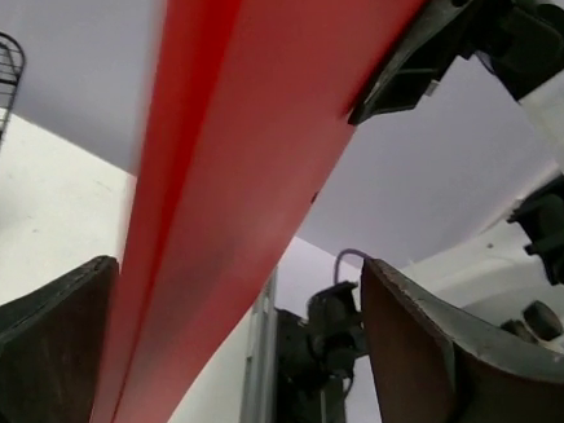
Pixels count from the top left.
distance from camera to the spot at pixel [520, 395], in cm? 6.0 cm.
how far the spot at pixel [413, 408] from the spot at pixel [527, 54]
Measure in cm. 32.5 cm.
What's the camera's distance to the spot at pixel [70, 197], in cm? 66.3 cm.
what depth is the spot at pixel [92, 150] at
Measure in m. 0.764 m.
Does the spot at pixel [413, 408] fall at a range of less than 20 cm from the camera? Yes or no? Yes.
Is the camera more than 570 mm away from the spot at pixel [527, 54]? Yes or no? No.
